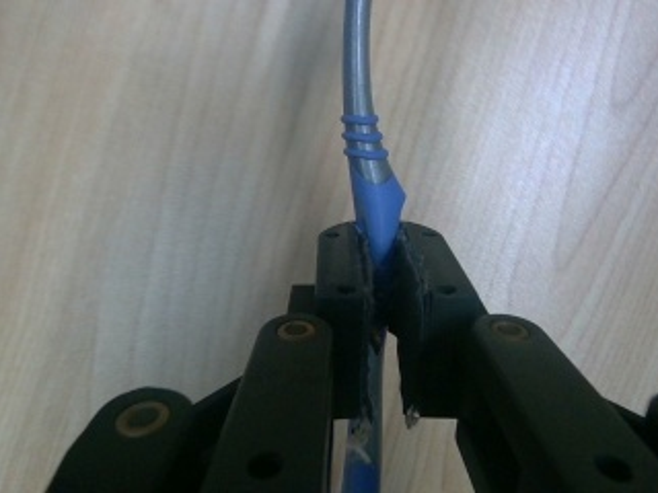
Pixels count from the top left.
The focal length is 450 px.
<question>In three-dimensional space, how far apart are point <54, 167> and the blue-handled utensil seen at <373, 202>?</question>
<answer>4.3 in</answer>
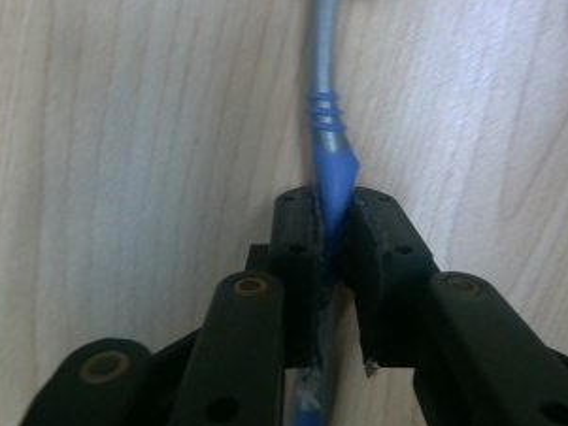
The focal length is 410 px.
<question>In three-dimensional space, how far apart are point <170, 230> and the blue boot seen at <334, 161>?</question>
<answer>2.0 in</answer>
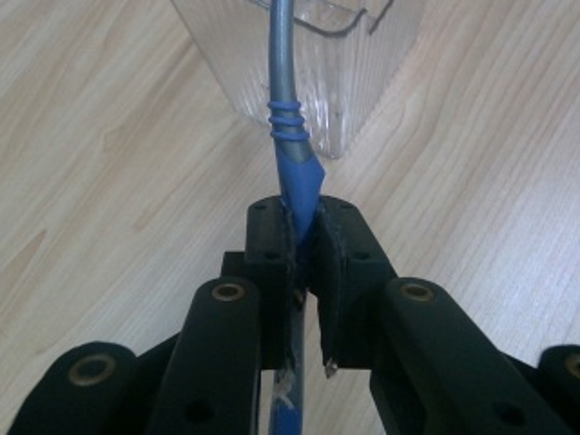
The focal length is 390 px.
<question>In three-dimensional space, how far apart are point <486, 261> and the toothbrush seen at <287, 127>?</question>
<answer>6.1 in</answer>
